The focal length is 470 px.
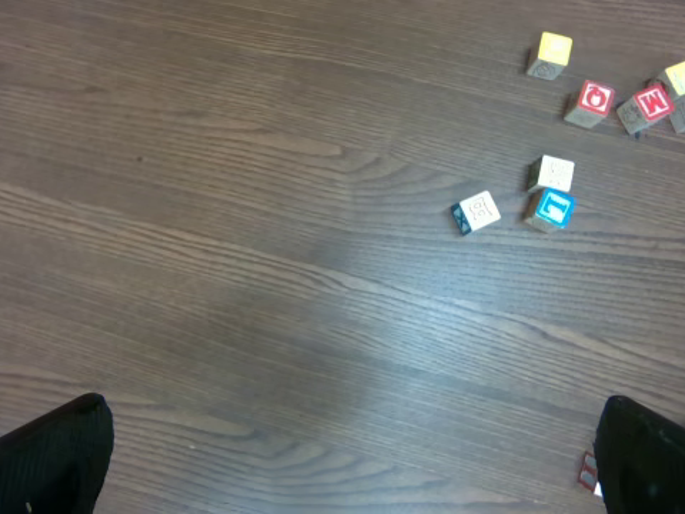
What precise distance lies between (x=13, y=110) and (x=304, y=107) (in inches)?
11.73

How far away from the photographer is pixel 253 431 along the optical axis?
43.0 cm

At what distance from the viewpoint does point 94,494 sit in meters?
0.08

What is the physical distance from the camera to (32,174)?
46.4 cm

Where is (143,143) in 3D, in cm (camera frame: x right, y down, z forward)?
(-20.0, -11.4, 46.8)

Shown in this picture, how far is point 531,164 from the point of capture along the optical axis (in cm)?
46.2

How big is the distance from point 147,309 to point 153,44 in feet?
0.90

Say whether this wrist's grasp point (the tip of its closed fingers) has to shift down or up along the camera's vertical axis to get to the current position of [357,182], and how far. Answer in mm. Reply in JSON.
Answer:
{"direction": "up", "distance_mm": 108}

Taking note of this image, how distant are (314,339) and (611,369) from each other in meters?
0.28

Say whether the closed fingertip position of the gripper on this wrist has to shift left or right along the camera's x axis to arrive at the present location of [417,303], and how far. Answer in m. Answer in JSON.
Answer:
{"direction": "right", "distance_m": 0.072}

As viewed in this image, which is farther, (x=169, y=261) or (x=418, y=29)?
(x=418, y=29)

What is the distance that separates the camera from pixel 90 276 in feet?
1.48

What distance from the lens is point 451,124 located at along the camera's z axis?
47.0 cm

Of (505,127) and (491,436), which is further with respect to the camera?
(505,127)

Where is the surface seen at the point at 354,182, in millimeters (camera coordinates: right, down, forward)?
(12, -74, 462)

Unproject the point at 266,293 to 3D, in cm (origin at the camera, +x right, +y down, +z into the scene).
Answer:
(-7.3, 3.5, 44.7)

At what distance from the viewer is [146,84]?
0.48 m

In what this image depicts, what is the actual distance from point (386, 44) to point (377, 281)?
24.8cm

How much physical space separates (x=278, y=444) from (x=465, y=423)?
0.17 meters

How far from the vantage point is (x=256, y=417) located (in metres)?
0.43

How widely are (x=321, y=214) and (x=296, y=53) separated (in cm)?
17.4

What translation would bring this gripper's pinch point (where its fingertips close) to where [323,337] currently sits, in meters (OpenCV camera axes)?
(-0.018, 0.043, 0.346)

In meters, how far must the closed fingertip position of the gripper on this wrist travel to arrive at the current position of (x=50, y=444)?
0.05

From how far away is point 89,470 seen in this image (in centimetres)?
8.1

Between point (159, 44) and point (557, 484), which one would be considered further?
point (159, 44)
